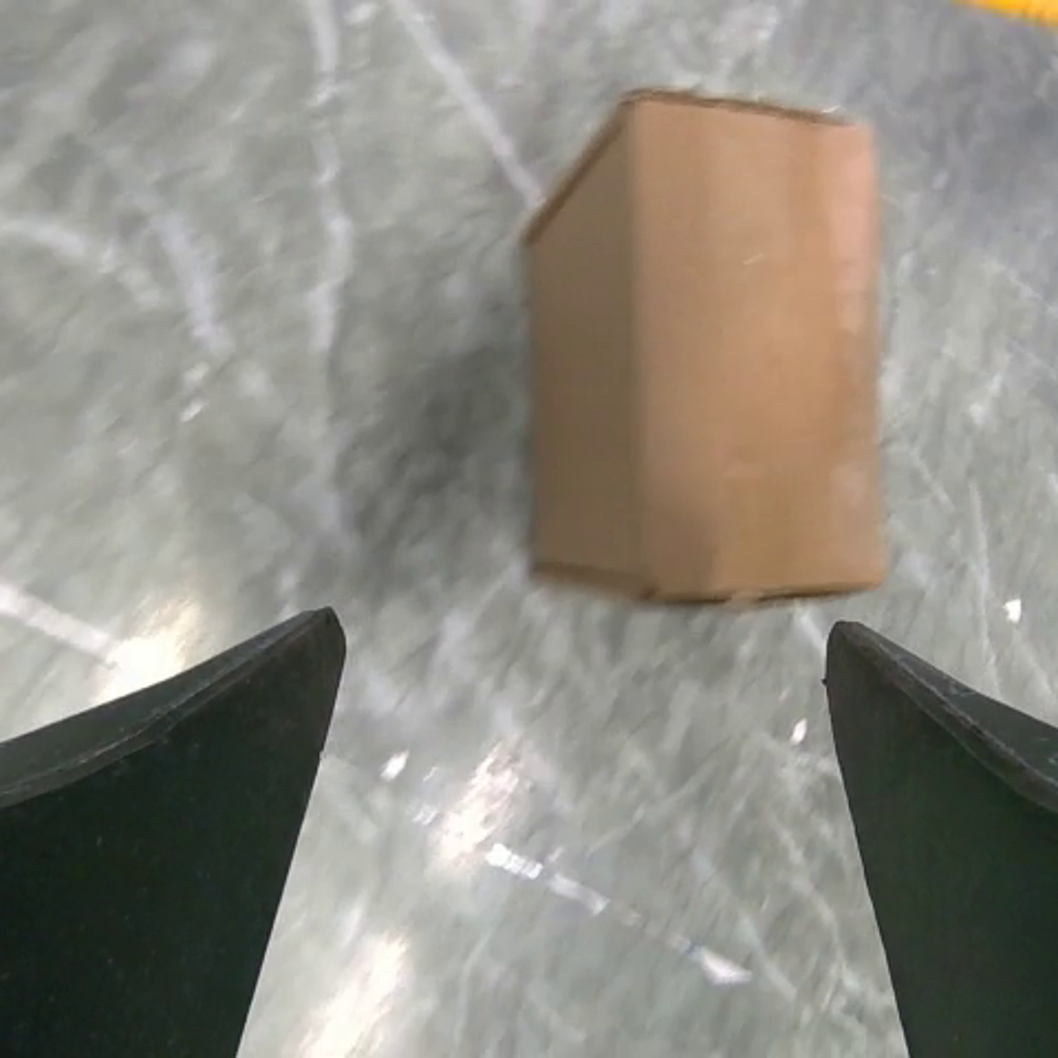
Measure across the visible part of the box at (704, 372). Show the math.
Physical size ≈ 10.8 cm
Opposite edges: (698, 98), (709, 599)
Size in pixels = √((709 − 698)² + (599 − 98)²) = 501 px
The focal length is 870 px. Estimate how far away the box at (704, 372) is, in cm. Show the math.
Distance from the camera = focal length × physical size / size in pixels = 870 × 10.8 / 501 = 18.8 cm
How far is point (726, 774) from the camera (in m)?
0.30
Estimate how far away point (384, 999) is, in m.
0.27
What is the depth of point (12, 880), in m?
0.07
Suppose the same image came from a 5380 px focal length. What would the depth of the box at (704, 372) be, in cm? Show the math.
Distance from the camera = focal length × physical size / size in pixels = 5380 × 10.8 / 501 = 116.0 cm
